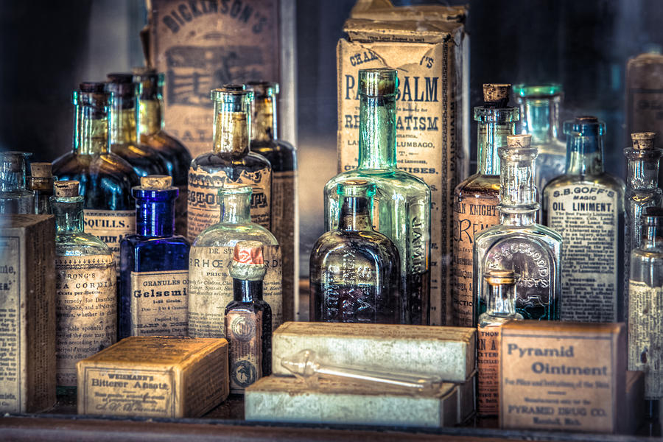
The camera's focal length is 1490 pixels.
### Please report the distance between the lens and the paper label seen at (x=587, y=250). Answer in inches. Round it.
37 in

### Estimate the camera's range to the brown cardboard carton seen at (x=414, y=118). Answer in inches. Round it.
38 in

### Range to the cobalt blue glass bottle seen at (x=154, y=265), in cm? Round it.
89 cm

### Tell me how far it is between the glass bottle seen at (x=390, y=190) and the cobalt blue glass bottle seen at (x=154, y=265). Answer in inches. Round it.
6 in

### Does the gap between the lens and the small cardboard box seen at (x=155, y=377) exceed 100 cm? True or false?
False

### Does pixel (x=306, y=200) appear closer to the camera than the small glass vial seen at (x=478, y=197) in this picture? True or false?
False

